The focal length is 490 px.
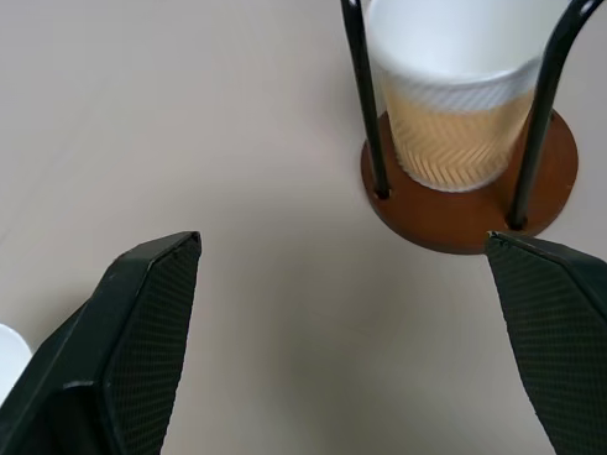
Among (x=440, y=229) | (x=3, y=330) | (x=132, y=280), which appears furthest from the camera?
(x=440, y=229)

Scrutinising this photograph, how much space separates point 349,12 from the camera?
0.172m

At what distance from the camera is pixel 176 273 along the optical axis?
8.7 cm

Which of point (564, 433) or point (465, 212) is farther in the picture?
point (465, 212)

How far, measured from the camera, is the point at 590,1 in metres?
0.142

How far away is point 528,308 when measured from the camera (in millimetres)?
86

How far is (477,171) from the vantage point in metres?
0.224

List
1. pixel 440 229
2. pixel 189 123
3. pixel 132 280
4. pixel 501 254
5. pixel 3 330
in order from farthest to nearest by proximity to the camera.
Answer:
pixel 189 123
pixel 440 229
pixel 3 330
pixel 501 254
pixel 132 280

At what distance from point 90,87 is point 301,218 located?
20.2cm

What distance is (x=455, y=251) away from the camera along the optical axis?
234mm

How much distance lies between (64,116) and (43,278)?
0.124 m

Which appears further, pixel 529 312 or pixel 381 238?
pixel 381 238

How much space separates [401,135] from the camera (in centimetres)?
22.3

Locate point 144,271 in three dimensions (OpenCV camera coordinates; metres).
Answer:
(-0.024, 0.007, 0.075)

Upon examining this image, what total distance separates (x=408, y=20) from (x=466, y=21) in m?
0.025

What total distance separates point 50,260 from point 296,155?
161mm

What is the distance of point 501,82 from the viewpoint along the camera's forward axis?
17.1 centimetres

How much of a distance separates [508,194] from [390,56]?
0.098 meters

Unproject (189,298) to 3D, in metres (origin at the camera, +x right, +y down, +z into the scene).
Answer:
(-0.022, 0.014, 0.095)

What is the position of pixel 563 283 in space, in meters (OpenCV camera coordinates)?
(0.039, 0.009, 0.075)

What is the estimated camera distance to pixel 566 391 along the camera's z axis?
74mm

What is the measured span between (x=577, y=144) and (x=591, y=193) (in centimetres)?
2.8

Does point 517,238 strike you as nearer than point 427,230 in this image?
Yes
